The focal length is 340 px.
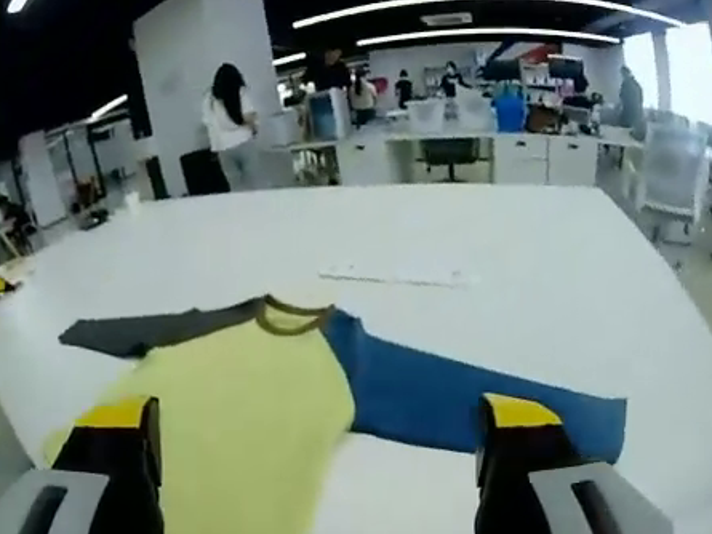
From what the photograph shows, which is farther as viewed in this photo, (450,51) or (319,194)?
(450,51)

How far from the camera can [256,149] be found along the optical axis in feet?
9.21

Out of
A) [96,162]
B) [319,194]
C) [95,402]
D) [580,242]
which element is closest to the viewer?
[95,402]

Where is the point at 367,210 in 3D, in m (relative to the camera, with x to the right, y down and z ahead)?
(0.032, -0.158, 0.937)

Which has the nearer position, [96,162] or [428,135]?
[428,135]

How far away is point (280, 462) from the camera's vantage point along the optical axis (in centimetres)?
29.3

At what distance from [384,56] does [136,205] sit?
19.892 feet

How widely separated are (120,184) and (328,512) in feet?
20.19

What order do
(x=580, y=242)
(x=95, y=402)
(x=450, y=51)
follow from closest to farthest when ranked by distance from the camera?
1. (x=95, y=402)
2. (x=580, y=242)
3. (x=450, y=51)

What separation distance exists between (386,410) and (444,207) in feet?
2.17

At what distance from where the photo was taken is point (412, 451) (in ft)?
0.98

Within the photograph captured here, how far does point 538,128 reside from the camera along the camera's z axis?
1.99 metres

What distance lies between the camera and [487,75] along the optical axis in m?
5.07

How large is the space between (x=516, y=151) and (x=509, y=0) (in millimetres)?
4243

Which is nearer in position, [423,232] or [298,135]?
[423,232]

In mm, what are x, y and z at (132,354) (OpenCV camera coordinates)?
(-369, 152, 465)

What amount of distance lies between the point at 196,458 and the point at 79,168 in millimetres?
6384

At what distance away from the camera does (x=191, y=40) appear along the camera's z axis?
2.30 meters

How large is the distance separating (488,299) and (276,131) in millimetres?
2558

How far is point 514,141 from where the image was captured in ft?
6.63

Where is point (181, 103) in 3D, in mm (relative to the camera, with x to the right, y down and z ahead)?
(-1625, -1564, 2639)

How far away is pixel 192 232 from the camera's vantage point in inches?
38.78

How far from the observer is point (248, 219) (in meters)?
1.00
